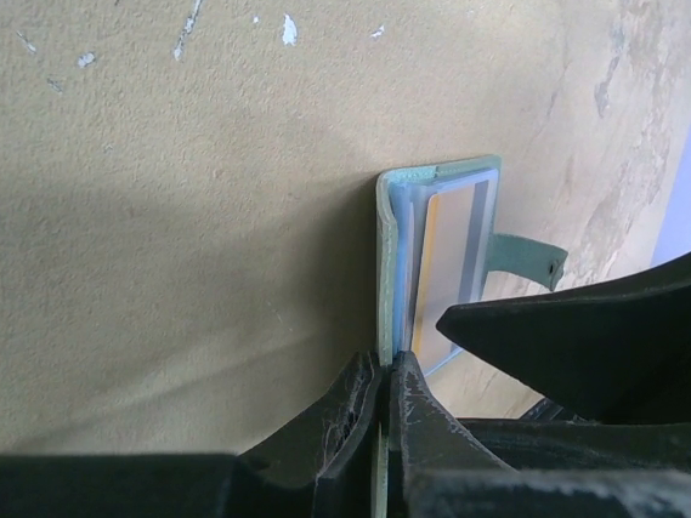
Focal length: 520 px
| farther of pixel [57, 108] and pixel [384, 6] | pixel [384, 6] |
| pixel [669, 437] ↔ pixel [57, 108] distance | 150 mm |
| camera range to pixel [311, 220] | 170 mm |
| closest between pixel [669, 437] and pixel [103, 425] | pixel [669, 437] |
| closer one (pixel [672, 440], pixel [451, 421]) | pixel [451, 421] |
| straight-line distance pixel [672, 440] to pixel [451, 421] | 62 mm |
